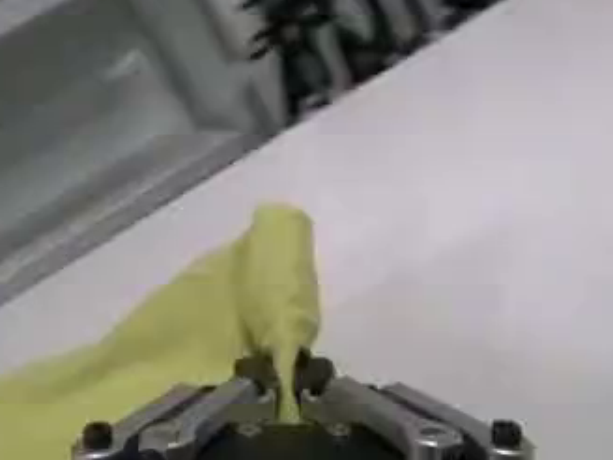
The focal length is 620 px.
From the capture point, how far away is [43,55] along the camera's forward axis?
126.2 cm

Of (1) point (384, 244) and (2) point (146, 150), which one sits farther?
(2) point (146, 150)

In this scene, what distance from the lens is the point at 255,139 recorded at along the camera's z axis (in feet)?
3.35

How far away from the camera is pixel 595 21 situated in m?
0.52

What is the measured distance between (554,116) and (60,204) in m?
1.06

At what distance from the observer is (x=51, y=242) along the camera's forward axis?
1026 millimetres

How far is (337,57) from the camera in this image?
46.25 inches

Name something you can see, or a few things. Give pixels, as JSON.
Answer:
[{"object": "T-shirt", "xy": [277, 281]}]

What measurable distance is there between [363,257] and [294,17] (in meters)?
0.95

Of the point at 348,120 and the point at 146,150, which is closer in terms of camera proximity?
the point at 348,120

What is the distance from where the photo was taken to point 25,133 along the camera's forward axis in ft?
4.17

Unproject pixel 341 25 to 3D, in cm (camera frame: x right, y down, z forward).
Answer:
(6.0, -37.1, 112.0)

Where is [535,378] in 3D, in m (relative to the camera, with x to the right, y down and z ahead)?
(0.079, 0.052, 0.225)

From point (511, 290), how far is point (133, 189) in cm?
91.5

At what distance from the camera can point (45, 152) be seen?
1293 millimetres

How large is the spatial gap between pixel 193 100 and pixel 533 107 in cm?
94.4

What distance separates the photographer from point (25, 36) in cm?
124.0

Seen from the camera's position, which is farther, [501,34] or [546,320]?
[501,34]
